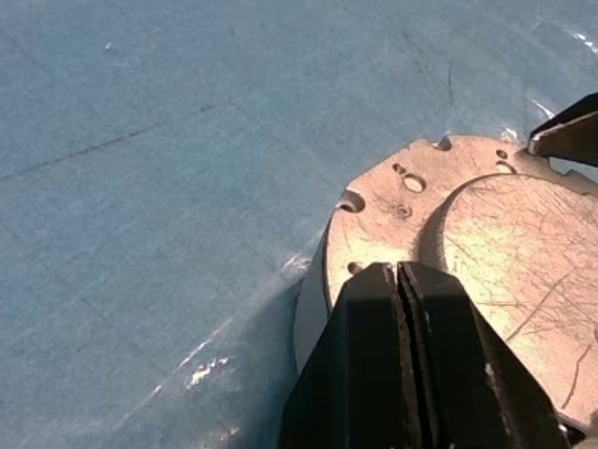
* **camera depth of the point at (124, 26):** 175 mm
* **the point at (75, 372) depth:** 119 mm
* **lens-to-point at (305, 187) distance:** 164 mm
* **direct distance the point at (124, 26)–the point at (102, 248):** 76 mm
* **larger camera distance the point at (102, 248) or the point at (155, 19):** The point at (155, 19)
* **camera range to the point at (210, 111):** 168 mm
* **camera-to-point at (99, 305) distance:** 127 mm
